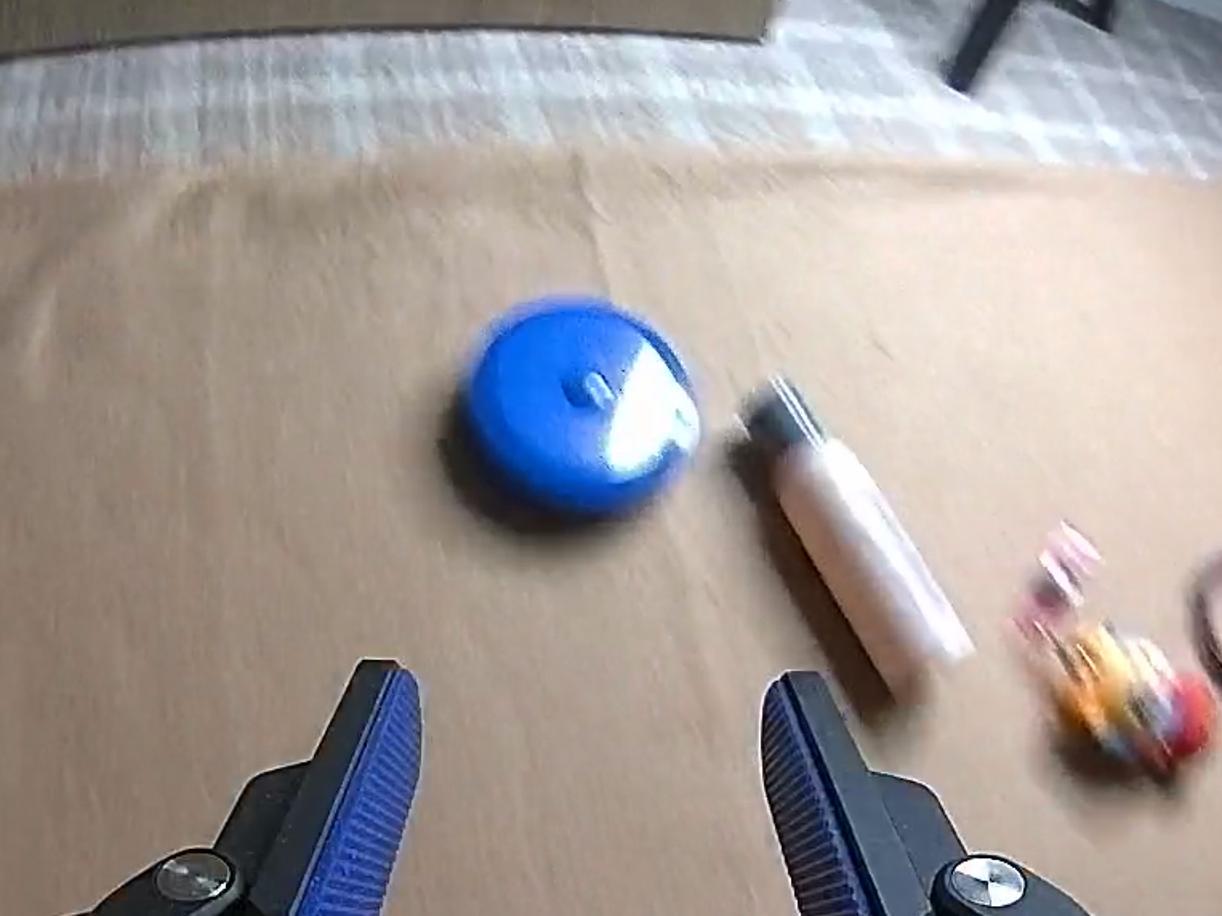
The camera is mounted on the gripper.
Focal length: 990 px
Seen from the camera, is the motion left or right when the hand shifts sideways from where the small pale bottle near (859, 537) is to where the blue round lid is? Answer: Left.
If this photo were flipped left-to-right, would the small pale bottle near (859, 537) be to the left or right of the pink charm? Answer: Right.
If the pink charm and the blue round lid swapped places, would the pink charm end up farther right in the picture? Answer: No.
